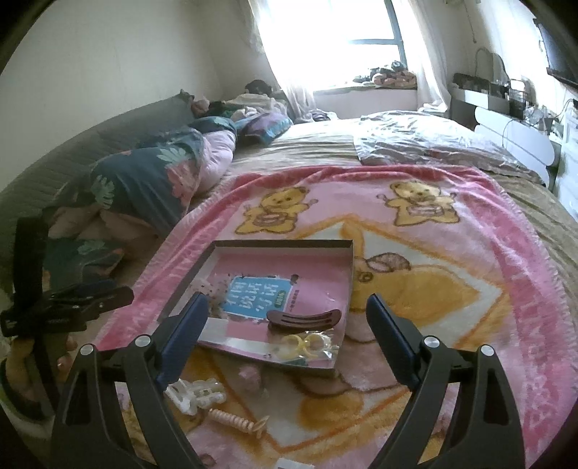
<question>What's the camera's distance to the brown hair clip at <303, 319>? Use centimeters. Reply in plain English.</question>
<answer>The camera sees the brown hair clip at <303, 319> at a depth of 30.0 cm.</answer>
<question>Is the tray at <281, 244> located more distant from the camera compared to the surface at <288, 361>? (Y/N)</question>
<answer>Y.</answer>
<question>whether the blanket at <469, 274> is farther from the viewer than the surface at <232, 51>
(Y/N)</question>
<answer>N.</answer>
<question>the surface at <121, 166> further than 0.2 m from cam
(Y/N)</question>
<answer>Y.</answer>
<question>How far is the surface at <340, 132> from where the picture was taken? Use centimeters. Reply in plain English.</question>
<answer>From the viewpoint of this photo, the surface at <340, 132> is 113.8 cm away.</answer>
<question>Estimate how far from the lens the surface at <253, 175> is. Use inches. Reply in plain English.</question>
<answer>The distance between the lens and the surface at <253, 175> is 29.8 in.</answer>
